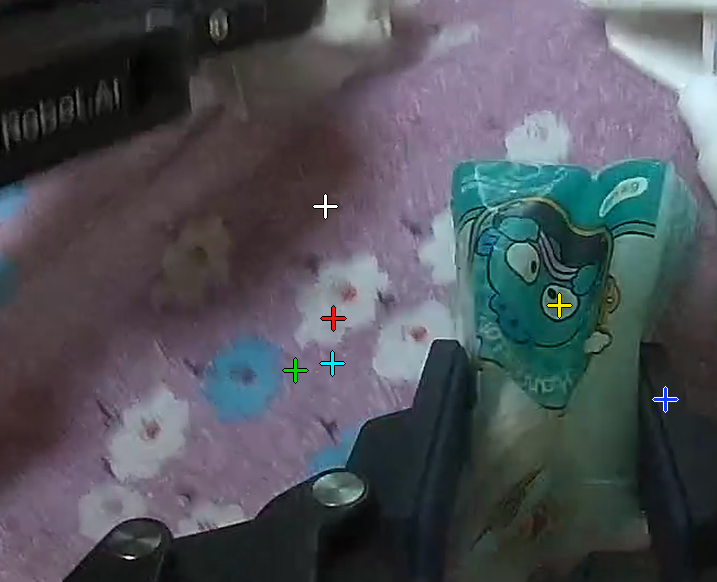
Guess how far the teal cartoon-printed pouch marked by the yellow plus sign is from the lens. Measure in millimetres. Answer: 112 millimetres
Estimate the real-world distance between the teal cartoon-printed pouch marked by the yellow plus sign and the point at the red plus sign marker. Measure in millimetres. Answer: 70 millimetres
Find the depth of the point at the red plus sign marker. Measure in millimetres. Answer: 168 millimetres
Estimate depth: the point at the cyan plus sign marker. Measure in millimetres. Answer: 162 millimetres
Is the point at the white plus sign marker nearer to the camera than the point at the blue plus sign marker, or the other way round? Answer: the point at the blue plus sign marker
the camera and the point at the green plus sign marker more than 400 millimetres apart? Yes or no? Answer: no
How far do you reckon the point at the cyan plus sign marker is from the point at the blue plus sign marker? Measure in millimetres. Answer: 85 millimetres
